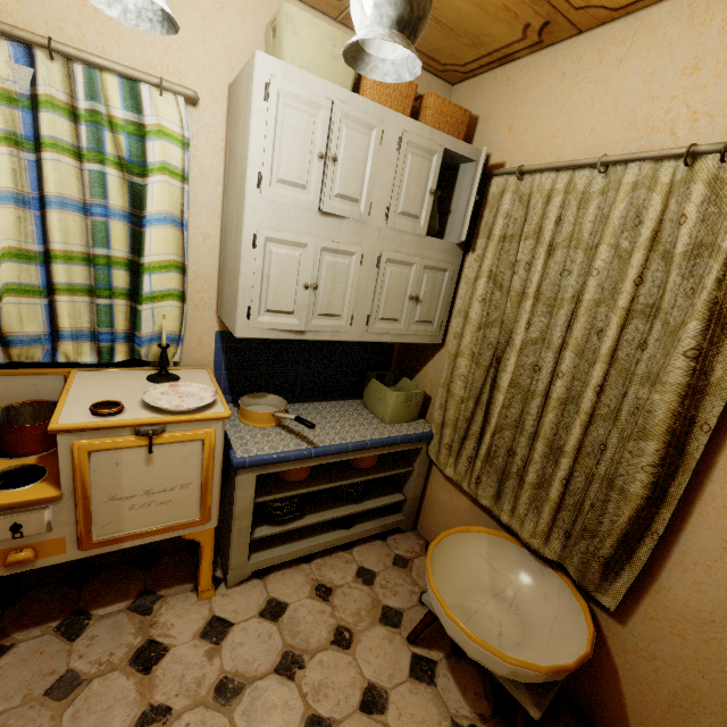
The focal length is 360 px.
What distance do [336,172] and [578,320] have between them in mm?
1246

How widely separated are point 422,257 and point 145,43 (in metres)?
1.55

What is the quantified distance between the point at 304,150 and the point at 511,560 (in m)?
2.18

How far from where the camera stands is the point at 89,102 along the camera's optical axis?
1.46 m

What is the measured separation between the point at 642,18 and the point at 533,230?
33.4 inches

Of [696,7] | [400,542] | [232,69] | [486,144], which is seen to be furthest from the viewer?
[400,542]

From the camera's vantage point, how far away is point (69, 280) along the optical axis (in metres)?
1.62

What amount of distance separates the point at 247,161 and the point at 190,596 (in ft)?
6.90

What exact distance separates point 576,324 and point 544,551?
1060 mm

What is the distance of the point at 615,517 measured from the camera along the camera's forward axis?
1418mm

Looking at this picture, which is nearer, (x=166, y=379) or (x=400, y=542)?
(x=166, y=379)

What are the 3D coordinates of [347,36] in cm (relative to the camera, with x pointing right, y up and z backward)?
(-7, 141, -157)

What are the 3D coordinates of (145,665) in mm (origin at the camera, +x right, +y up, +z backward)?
(-932, -1292, -1558)

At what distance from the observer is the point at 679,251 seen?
126 cm

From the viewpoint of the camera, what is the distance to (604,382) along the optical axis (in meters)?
1.47

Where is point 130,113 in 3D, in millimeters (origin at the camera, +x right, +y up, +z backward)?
(-980, 1051, -1525)

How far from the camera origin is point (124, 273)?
174 cm

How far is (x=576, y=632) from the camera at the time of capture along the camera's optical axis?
1.50m

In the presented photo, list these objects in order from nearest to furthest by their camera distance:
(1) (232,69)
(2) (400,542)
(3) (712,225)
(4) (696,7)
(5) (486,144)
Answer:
(3) (712,225) → (4) (696,7) → (1) (232,69) → (5) (486,144) → (2) (400,542)

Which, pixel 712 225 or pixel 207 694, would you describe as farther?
pixel 207 694

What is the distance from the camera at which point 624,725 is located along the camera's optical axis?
1517 mm

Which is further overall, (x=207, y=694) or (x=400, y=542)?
(x=400, y=542)

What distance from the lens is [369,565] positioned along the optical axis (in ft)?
7.41
